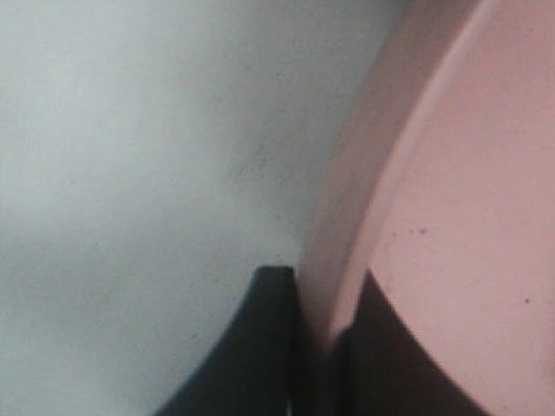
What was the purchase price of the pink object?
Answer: The photo cannot tell.
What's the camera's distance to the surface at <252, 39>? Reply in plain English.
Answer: Close to 7.9 inches.
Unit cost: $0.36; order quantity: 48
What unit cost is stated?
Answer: The stated unit cost is $0.36.
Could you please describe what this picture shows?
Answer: The picture is a blurry close-up of a pink object with a curved rim on a pale grey surface, with dark gripper fingers at the bottom edge.
